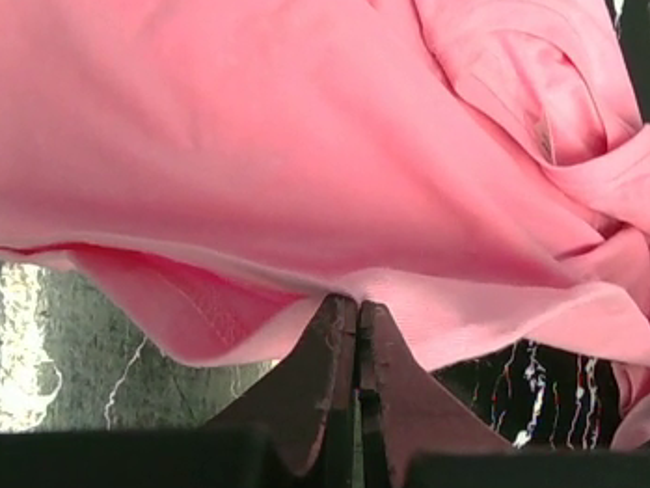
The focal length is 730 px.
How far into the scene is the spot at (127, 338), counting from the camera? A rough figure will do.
12 in.
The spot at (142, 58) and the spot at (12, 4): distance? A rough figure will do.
2 in.
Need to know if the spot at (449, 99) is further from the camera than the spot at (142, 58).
Yes.
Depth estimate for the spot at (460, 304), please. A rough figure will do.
8 in.
